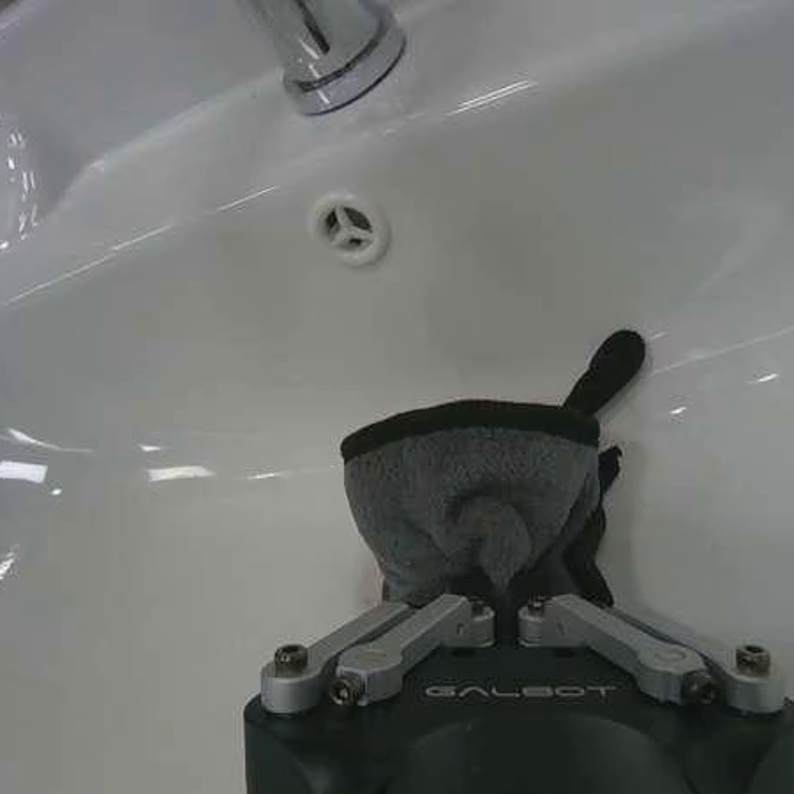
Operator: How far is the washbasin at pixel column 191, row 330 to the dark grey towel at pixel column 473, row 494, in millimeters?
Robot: Around 176 mm.
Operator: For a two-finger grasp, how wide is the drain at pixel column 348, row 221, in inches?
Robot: Maybe 1.1 in.
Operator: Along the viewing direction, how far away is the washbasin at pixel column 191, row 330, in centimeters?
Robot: That's 29.3 cm.
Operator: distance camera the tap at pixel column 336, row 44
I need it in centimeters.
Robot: Maybe 24.5 cm.
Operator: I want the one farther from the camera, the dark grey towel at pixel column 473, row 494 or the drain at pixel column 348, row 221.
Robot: The drain.
